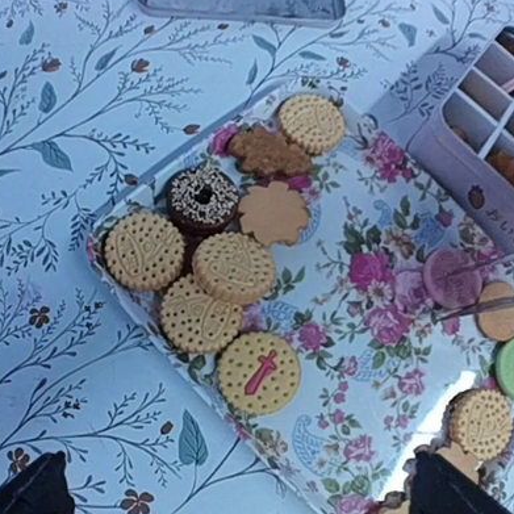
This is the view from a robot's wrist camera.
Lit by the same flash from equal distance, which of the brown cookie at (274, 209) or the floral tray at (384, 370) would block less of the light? The brown cookie.
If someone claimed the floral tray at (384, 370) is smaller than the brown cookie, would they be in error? Yes.
